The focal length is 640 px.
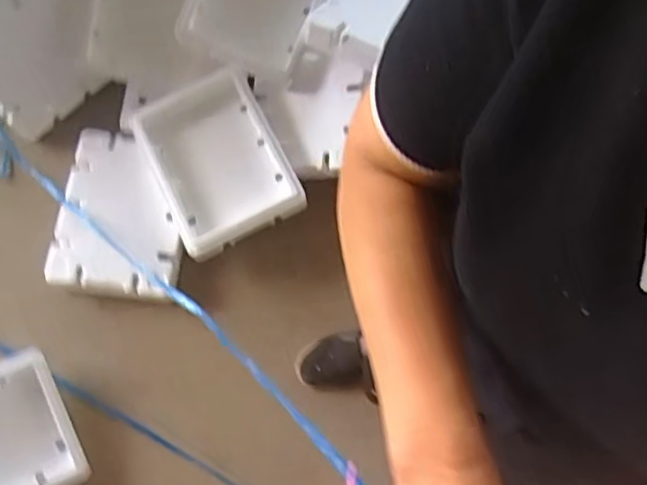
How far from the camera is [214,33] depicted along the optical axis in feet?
4.461

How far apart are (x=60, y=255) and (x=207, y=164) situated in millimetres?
359

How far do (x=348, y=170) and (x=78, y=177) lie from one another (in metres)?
1.138

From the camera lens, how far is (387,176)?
374mm

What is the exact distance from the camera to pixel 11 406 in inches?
47.54

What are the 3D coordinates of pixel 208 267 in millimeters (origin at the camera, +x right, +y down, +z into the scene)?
(-242, 52, 1347)

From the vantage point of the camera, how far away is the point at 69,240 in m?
1.334

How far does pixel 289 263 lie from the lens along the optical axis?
1401mm

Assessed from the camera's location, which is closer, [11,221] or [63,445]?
[63,445]

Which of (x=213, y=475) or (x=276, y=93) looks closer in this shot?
(x=213, y=475)

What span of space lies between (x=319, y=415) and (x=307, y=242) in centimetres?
36.7

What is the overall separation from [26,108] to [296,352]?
81.0 centimetres

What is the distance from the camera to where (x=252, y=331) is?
54.02 inches

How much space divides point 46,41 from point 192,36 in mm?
357

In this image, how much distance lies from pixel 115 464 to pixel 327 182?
0.715m

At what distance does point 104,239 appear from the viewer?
1.333 m

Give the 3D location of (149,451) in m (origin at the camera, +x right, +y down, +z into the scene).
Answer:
(-0.348, 0.417, 1.264)

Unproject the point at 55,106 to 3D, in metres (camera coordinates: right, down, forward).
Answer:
(-0.625, -0.316, 1.497)

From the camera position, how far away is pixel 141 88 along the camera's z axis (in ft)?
4.755

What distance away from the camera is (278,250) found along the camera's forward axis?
4.568 feet
